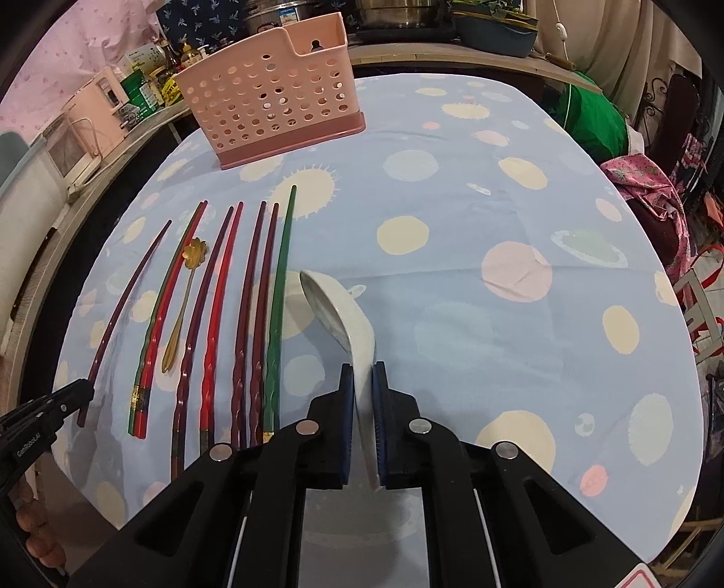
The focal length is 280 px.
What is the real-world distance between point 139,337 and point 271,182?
191mm

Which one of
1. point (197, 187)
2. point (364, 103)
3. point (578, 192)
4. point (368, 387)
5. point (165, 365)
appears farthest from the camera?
point (364, 103)

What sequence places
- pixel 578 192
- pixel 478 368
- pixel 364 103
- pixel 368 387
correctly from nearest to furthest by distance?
pixel 368 387 → pixel 478 368 → pixel 578 192 → pixel 364 103

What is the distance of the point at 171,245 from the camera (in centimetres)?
23.2

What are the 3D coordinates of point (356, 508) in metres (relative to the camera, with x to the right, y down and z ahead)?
(-0.004, 0.099, 0.110)

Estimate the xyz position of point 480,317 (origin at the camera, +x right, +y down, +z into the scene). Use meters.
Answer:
(0.065, 0.008, 0.147)

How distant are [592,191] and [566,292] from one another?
141 millimetres

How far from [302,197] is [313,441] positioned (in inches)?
8.05

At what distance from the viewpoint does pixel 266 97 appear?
0.714 ft

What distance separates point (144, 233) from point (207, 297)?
0.627 ft

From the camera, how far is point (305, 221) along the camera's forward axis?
0.680 feet

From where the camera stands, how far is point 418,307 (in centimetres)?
15.7

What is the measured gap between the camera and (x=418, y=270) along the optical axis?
168 millimetres

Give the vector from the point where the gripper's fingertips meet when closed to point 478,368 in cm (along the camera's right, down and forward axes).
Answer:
(5.8, -0.3, 0.5)

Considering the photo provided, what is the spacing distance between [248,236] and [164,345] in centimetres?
11.1

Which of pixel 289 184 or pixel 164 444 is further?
pixel 289 184

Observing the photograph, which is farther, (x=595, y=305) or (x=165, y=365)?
(x=165, y=365)

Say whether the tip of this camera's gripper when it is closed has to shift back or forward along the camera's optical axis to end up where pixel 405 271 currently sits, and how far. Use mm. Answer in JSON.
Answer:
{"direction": "forward", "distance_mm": 40}

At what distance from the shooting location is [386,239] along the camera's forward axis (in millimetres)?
184

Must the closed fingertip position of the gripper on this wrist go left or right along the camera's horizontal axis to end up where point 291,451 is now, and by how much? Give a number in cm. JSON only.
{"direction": "left", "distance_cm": 1.9}

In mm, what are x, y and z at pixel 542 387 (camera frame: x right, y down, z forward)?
(94, 44, 122)

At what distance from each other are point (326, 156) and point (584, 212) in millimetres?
245

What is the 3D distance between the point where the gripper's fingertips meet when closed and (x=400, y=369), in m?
0.022

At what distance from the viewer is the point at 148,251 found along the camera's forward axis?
238 mm

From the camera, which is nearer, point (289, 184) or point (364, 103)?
point (289, 184)

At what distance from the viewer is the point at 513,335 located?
138 millimetres

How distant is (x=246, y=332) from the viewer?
167 mm
